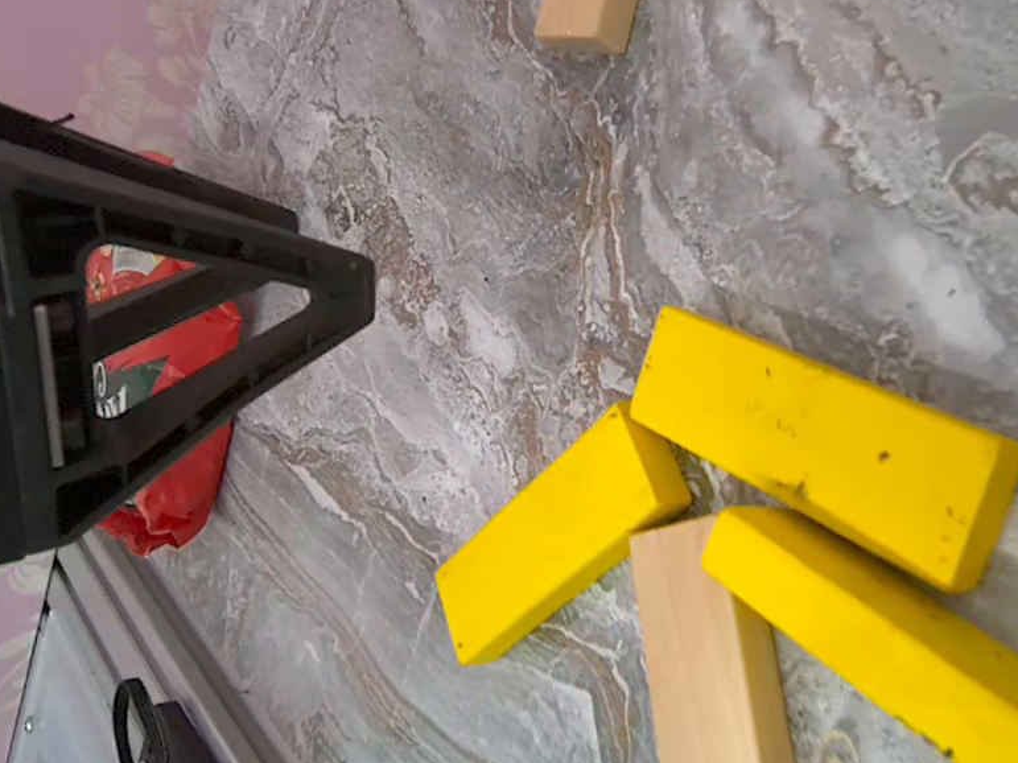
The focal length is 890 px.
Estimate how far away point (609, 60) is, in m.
0.28
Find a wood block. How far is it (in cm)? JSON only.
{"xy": [606, 490], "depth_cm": 23.6}
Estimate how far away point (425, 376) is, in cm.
32.5
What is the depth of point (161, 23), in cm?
55.5
